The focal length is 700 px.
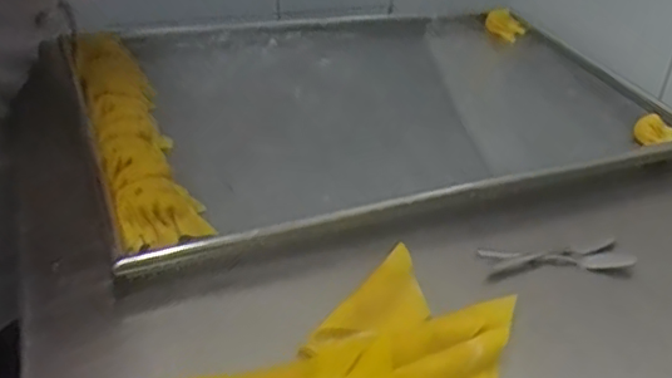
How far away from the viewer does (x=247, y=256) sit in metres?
0.550

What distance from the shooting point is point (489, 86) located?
84.3 centimetres

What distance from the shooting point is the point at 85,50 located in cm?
76.4

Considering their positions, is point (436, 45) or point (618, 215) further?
point (436, 45)

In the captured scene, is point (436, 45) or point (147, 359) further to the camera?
point (436, 45)

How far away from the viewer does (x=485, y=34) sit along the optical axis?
98.2cm

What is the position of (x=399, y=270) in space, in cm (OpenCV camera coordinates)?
(5.0, 6.5, 55.2)

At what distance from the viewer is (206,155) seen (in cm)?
68.6

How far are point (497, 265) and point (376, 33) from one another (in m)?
0.459

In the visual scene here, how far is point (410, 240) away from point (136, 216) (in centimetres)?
21.9

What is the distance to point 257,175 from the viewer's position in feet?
2.264

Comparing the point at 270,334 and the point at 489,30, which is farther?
the point at 489,30

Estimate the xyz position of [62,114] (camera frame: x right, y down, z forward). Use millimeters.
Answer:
(-271, -73, 732)

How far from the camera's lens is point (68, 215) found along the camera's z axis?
681mm

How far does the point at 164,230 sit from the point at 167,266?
0.049m

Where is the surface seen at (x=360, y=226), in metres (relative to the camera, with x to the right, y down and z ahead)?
(0.021, 0.031, 0.579)

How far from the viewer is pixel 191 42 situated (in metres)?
0.856

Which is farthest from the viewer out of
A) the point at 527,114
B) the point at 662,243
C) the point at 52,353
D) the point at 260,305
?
the point at 527,114

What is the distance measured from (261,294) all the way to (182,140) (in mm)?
214

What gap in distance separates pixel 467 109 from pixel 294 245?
1.076 feet

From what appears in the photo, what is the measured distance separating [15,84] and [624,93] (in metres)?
0.689

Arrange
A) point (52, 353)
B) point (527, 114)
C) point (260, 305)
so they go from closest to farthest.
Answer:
point (52, 353) → point (260, 305) → point (527, 114)

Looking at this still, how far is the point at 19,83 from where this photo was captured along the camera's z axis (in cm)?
75.4
